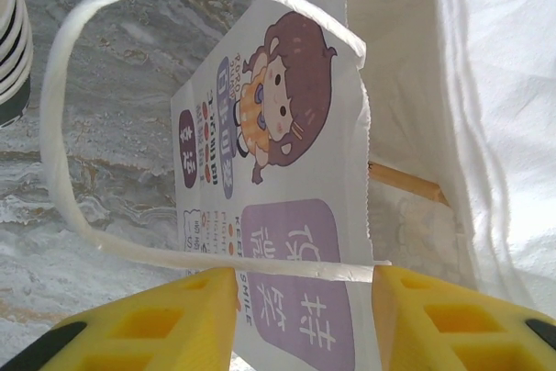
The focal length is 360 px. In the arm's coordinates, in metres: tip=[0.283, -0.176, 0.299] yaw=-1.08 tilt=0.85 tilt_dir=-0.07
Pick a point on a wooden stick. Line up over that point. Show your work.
Wooden stick: at (404, 180)
Going straight down, the gripper lands at: (286, 283)
Gap right in the picture ≈ 0.125 m
Gap up in the picture ≈ 0.050 m
Picture right, in the arm's axes = (cos(yaw), sin(yaw)) = (cos(-1.08), sin(-1.08)) = (0.471, -0.882)
Picture up, in the arm's axes = (-sin(yaw), cos(yaw)) = (0.882, 0.471)
Move = gap right * picture right + gap up * picture up = 0.125 * (0.471, -0.882) + 0.050 * (0.882, 0.471) = (0.103, -0.087) m
Goal = tip + move = (0.283, -0.176) + (0.103, -0.087) = (0.386, -0.263) m
Length of the move = sqrt(0.103^2 + (-0.087)^2) = 0.135 m
Lined up to begin with (within 0.02 m)? 0.135 >= 0.02, so no
